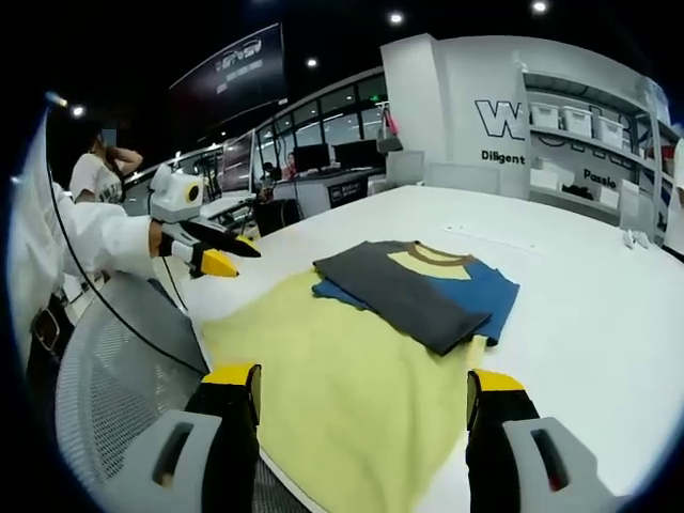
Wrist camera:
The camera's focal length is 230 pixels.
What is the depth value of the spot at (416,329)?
Roughly 25.3 centimetres from the viewpoint.
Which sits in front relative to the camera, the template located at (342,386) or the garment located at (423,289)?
Pretty sure it's the template.
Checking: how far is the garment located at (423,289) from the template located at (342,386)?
Best guess: 18.9 centimetres.
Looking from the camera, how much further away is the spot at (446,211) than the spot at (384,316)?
Looks like 40.5 centimetres.
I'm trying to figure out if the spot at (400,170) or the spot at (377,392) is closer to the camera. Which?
The spot at (377,392) is nearer the lens.
